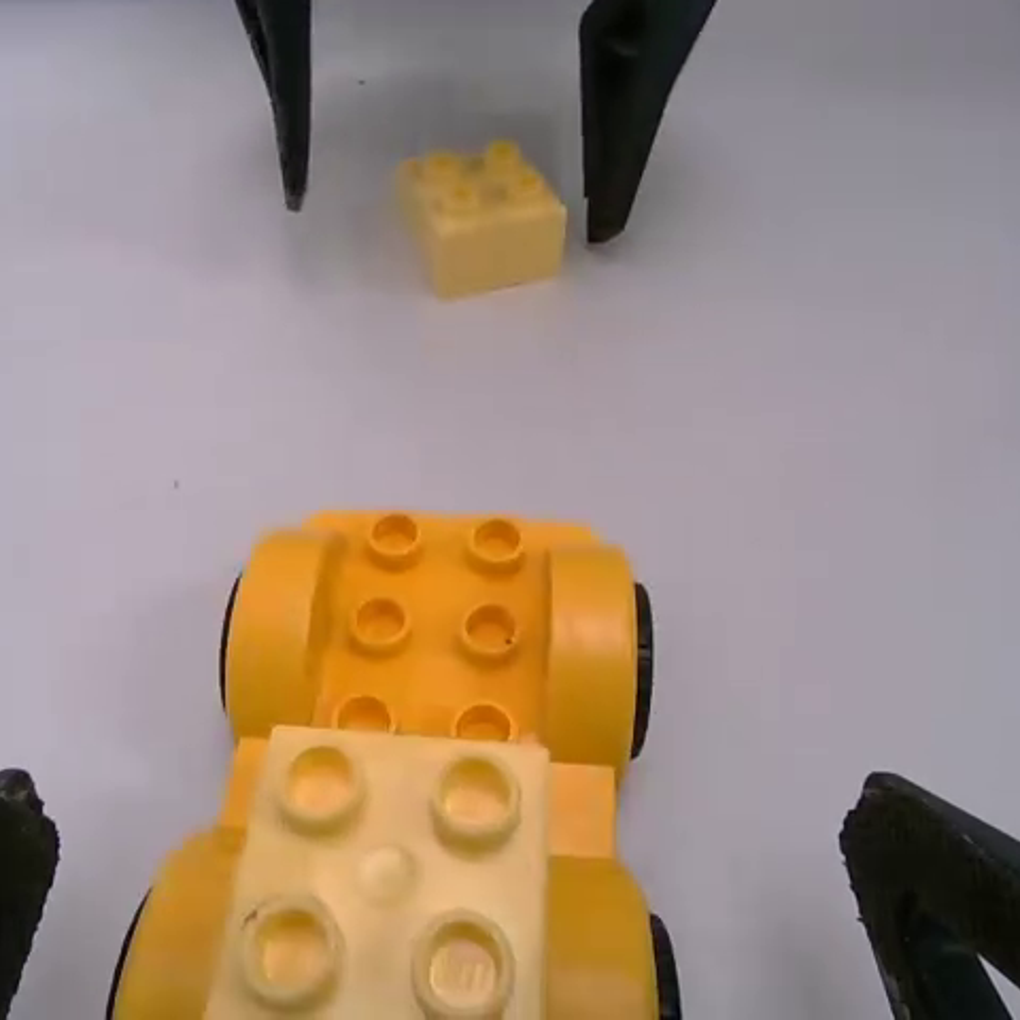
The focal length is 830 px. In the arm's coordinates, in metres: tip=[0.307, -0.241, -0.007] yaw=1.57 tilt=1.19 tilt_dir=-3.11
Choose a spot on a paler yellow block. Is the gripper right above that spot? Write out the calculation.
Paler yellow block: pixel (485, 213)
Where the gripper would land: (443, 819)
Gap right in the picture ~ 0.011 m
Gap up in the picture ~ 0.146 m
Picture right, in the arm's axes = (cos(yaw), sin(yaw)) = (cos(1.57), sin(1.57)) = (0.001, 1.000)
Picture up, in the arm's axes = (-sin(yaw), cos(yaw)) = (-1.000, 0.001)
Move = gap right * picture right + gap up * picture up = 0.011 * (0.001, 1.000) + 0.146 * (-1.000, 0.001) = (-0.146, 0.011) m
Target = tip + move = (0.307, -0.241) + (-0.146, 0.011) = (0.161, -0.230) m
Distance to move = sqrt((-0.146)**2 + 0.011**2) = 0.146 m
Lined up (within 0.02 m)? 0.146 >= 0.02, so no
